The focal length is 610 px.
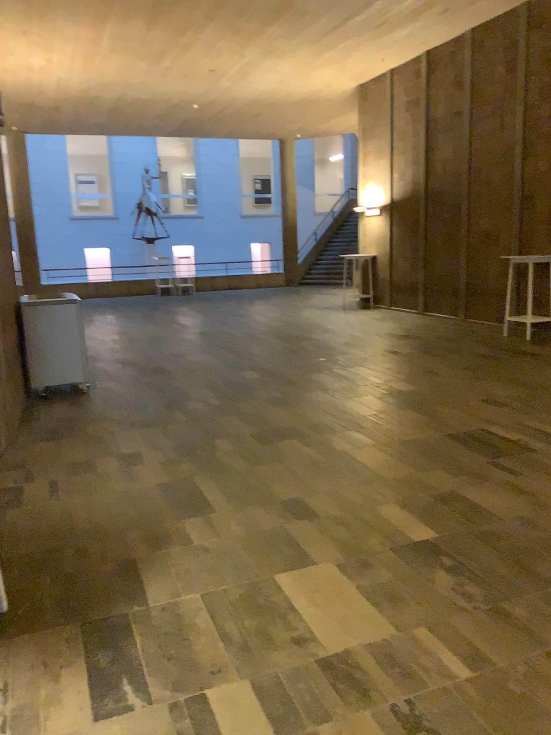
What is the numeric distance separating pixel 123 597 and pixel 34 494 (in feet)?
4.70

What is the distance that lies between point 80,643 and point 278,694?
847 mm

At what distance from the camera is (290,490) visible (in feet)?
12.4

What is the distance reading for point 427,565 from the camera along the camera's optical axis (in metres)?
2.86

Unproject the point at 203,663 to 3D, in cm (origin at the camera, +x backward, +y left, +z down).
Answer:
(-225, 26, 112)

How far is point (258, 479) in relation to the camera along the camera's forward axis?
395 cm

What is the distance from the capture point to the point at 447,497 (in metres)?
3.62

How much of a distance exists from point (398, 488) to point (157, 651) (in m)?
1.91

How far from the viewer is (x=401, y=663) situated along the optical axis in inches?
87.1

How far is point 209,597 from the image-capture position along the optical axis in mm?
2674

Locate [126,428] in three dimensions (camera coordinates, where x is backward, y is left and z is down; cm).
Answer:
(-494, 120, 55)

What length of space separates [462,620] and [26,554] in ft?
6.93

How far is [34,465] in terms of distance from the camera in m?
4.30

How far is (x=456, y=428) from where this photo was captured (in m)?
4.91

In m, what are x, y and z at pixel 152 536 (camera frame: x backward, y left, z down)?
(-3.23, 0.65, 0.94)

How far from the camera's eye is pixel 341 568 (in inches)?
113
